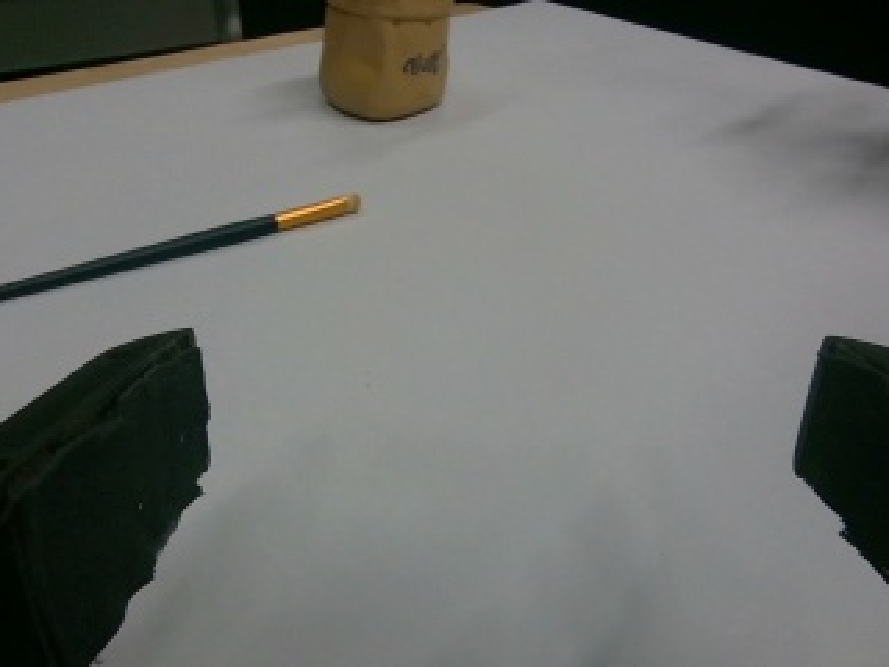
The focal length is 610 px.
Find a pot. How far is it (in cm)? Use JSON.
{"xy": [387, 62], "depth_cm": 35.7}
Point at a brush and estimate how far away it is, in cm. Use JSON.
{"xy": [173, 251], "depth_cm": 24.9}
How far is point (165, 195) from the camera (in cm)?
28.9
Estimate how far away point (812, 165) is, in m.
0.386
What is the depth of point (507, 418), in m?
0.198
